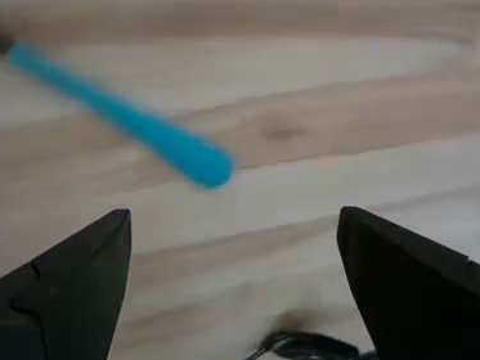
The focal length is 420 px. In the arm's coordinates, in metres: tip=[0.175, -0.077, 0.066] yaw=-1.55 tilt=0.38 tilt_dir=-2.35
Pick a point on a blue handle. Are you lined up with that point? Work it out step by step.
Blue handle: pixel (125, 116)
Spot straight below the gripper: (168, 85)
Gap right in the image ≈ -0.019 m
Gap up in the image ≈ -0.013 m
Image right, in the arm's axes = (cos(yaw), sin(yaw)) = (cos(-1.55), sin(-1.55)) = (0.021, -1.000)
Image up, in the arm's axes = (-sin(yaw), cos(yaw)) = (1.000, 0.021)
Move = gap right * image right + gap up * image up = -0.019 * (0.021, -1.000) + (-0.013) * (1.000, 0.021) = (-0.013, 0.019) m
Goal = tip + move = (0.175, -0.077) + (-0.013, 0.019) = (0.162, -0.058) m
Distance to move = sqrt((-0.013)^2 + 0.019^2) = 0.023 m
Lined up (within 0.02 m)? 0.023 >= 0.02, so no
